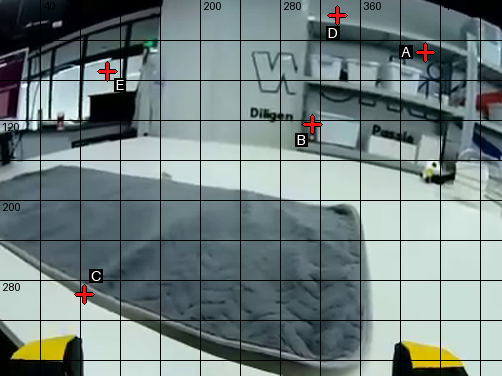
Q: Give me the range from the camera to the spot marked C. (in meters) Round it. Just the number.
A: 0.2
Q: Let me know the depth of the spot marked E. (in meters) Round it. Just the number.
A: 3.9
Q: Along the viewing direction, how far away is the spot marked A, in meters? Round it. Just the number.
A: 2.1
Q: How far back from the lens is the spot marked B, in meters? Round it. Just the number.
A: 2.6
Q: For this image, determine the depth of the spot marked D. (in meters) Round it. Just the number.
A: 2.4
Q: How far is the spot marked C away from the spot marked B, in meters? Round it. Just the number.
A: 2.6
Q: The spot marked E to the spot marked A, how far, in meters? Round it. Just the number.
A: 4.4
